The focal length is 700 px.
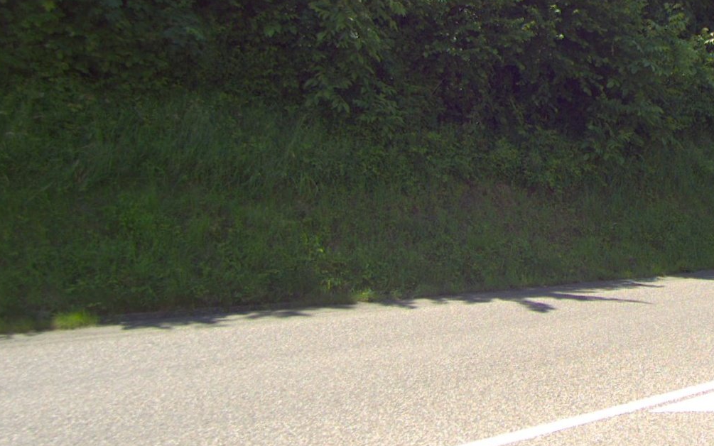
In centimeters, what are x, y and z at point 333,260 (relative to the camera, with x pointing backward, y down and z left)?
(-969, 48, 28)

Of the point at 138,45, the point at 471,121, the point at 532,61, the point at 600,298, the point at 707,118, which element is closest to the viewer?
the point at 600,298

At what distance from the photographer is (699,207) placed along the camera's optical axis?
14583 millimetres

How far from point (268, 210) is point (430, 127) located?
397 cm

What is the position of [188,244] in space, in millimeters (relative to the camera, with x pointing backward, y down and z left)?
(-9230, 244, 2022)

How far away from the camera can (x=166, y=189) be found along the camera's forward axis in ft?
32.0

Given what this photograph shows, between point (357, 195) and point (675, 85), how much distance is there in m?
10.4

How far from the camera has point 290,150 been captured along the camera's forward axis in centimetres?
1047

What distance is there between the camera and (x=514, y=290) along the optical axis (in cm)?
904

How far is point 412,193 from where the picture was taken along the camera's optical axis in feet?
37.1

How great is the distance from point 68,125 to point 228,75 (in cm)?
287

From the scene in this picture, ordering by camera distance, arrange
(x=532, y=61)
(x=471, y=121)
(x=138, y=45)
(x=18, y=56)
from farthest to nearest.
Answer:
(x=532, y=61) → (x=471, y=121) → (x=138, y=45) → (x=18, y=56)

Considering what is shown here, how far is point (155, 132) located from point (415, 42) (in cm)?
495

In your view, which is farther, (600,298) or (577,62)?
(577,62)

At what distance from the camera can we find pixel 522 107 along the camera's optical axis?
1438 cm

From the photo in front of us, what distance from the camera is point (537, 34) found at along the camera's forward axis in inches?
526

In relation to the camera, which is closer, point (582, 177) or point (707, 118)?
point (582, 177)

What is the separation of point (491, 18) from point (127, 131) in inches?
257

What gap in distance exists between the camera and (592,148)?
44.4ft

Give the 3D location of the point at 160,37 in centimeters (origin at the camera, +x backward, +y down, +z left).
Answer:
(-1160, -282, 302)

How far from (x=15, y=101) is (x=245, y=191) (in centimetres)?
313

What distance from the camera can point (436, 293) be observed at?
29.5ft
